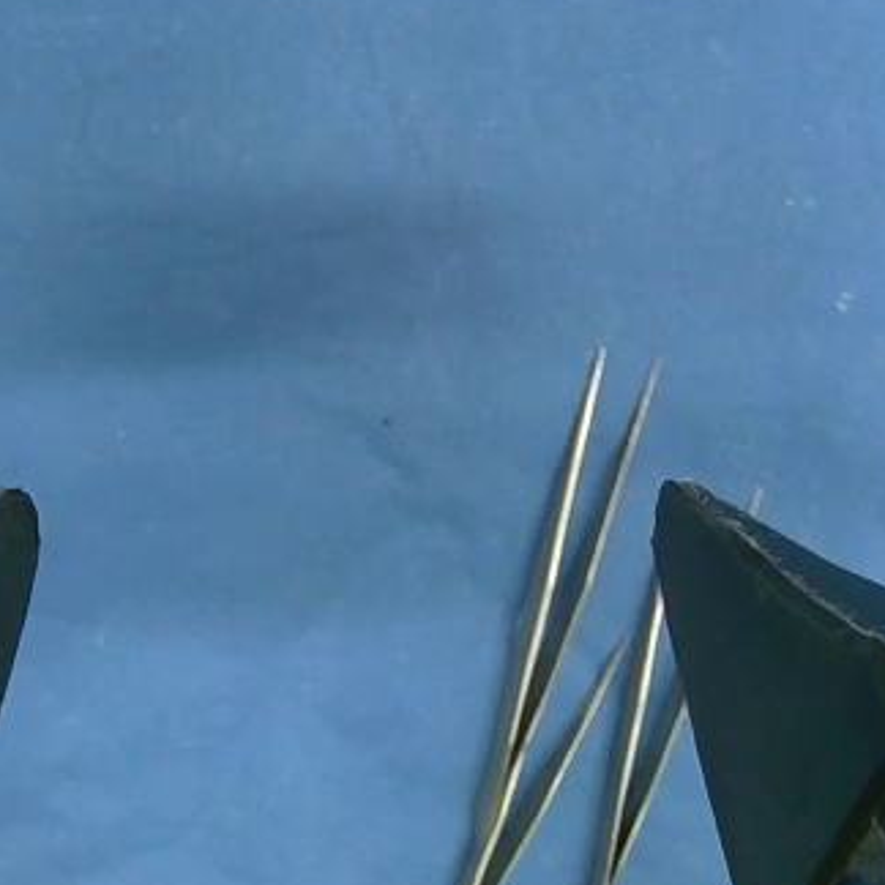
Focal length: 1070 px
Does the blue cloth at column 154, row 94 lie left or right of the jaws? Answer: Left
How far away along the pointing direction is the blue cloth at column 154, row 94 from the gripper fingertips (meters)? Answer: Roughly 0.081 meters
